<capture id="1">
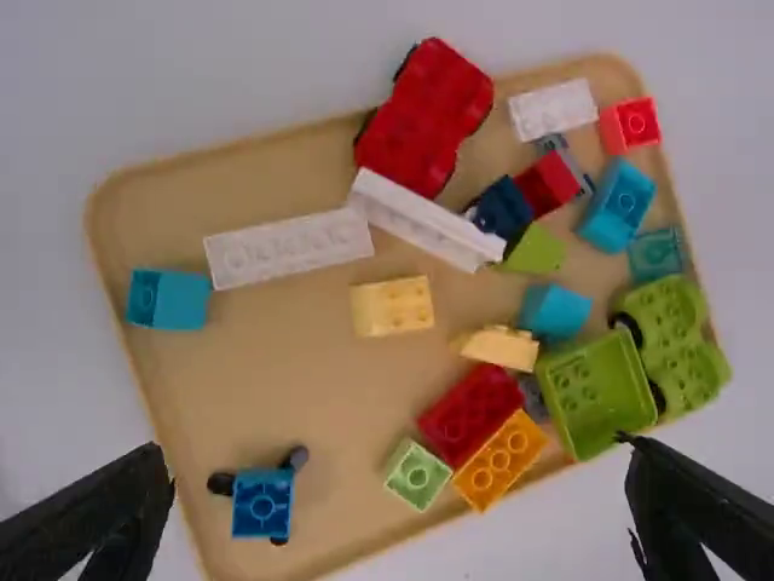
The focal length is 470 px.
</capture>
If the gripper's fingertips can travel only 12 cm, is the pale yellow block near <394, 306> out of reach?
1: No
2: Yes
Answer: 2: Yes
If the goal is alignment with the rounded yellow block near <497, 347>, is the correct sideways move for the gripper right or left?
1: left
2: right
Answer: 2: right
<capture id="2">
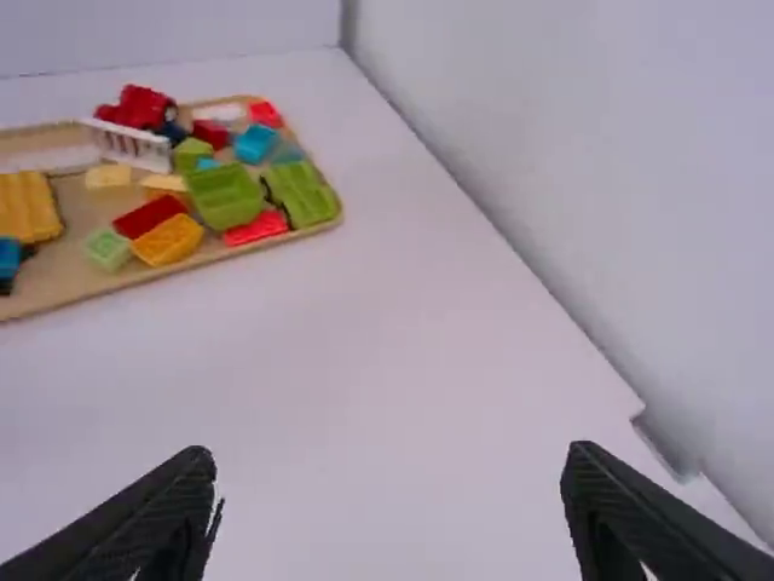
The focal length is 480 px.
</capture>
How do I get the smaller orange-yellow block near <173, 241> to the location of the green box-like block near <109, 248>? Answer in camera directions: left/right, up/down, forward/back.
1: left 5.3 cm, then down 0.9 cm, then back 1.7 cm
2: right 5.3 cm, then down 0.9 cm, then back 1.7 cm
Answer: 1: left 5.3 cm, then down 0.9 cm, then back 1.7 cm
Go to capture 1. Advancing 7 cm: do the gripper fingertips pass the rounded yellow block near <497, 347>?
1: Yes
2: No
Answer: 2: No
